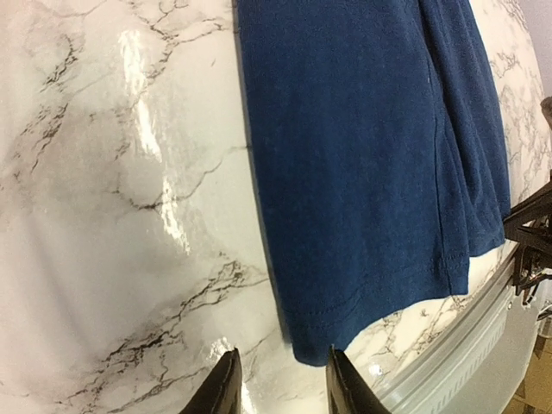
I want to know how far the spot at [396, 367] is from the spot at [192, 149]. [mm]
They're about 179 millimetres apart.
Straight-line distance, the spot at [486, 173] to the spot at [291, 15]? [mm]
Close to 184 millimetres.
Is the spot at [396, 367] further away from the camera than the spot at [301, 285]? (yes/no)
Yes
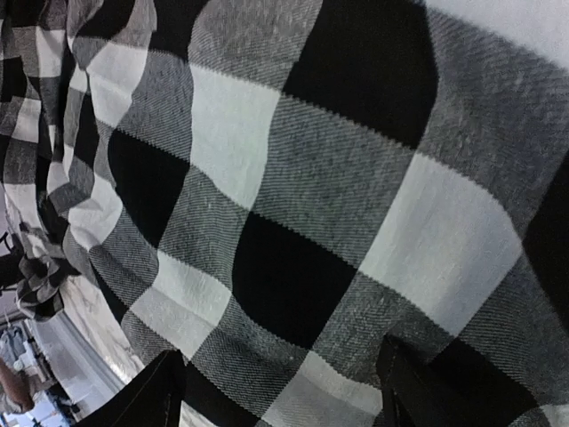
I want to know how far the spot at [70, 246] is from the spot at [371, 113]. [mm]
They're about 228 millimetres apart.
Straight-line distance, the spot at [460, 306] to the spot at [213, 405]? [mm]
Close to 121 millimetres.
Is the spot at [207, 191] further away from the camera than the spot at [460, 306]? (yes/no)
Yes
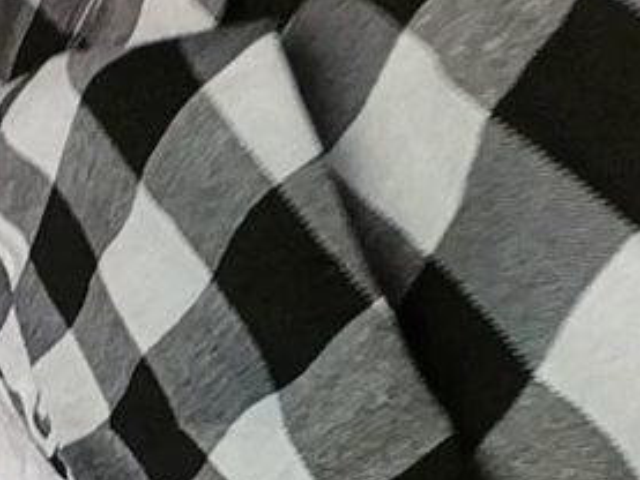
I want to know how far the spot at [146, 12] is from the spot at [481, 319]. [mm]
They're about 150 millimetres apart.
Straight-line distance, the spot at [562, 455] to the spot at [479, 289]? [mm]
Close to 42 millimetres.
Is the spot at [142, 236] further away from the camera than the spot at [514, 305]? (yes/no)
Yes
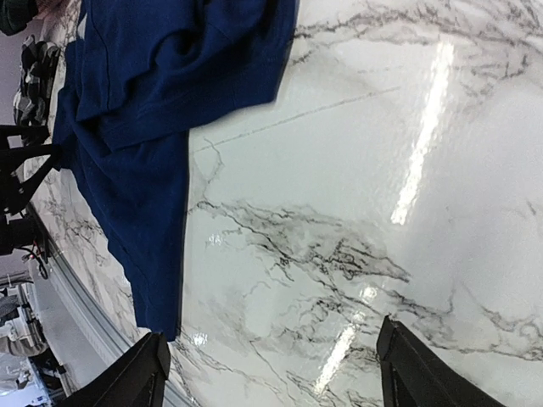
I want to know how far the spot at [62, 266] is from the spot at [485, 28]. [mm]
They're about 584 millimetres apart.
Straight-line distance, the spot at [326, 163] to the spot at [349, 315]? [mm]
Close to 78 millimetres.
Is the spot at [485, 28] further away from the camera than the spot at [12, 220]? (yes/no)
No
